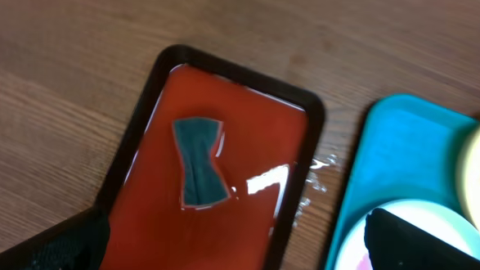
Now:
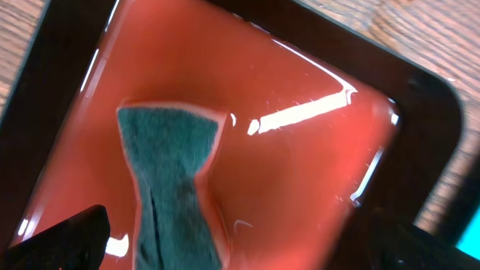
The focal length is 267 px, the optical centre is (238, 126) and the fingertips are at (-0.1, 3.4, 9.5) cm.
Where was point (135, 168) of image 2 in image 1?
[182, 147]
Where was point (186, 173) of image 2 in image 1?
[206, 147]
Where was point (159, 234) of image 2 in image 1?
[195, 175]
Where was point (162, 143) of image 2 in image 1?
[195, 133]
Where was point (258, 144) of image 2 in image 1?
[240, 135]
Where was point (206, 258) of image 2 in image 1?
[219, 190]
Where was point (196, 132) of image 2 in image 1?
[209, 128]
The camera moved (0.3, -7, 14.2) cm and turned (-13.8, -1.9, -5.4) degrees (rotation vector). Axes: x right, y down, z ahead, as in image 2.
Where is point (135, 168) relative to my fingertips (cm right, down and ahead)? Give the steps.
In image 1: (182, 147)
Lens distortion: small
With the camera's turn undone = (182, 147) rotated by (13.8, 1.9, 5.4) degrees = (192, 77)
Parallax in y = 77 - 168 = -91 px
Pixels from centre = 77 - 126 = -49 px
Depth = (focal length · move down - pixels from centre · move ahead) / parallax = (267 · (-7) - (-49) · 14.2) / (-91) = (-1869 - (-695.8)) / (-91) = -1173.2 / (-91) = 12.9 cm
Right of the camera = (x - centre x) · depth / focal length = (135 - 238) · 12.9 / 267 = -5.0 cm
Down from the camera = (y - centre y) · depth / focal length = (168 - 126) · 12.9 / 267 = 2.0 cm
Offset = (right, down, depth) - fingertips = (-5.0, 2.0, 12.9) - (-0.1, 3.4, 9.5) = (-4.9, -1.4, 3.4) cm
Between the fingers? no
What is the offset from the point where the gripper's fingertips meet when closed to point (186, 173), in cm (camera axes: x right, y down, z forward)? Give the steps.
In image 1: (206, 147)
Lens distortion: small
With the camera's turn undone = (206, 147) rotated by (13.8, 1.9, 5.4) degrees = (216, 80)
Parallax in y = 80 - 173 = -93 px
Pixels from centre = 80 - 126 = -46 px
Depth = (focal length · move down - pixels from centre · move ahead) / parallax = (267 · (-7) - (-46) · 14.2) / (-93) = (-1869 - (-653.2)) / (-93) = -1215.8 / (-93) = 13.1 cm
Right of the camera = (x - centre x) · depth / focal length = (186 - 238) · 13.1 / 267 = -2.6 cm
Down from the camera = (y - centre y) · depth / focal length = (173 - 126) · 13.1 / 267 = 2.3 cm
Offset = (right, down, depth) - fingertips = (-2.6, 2.3, 13.1) - (-0.1, 3.4, 9.5) = (-2.5, -1.1, 3.6) cm
Between the fingers? no
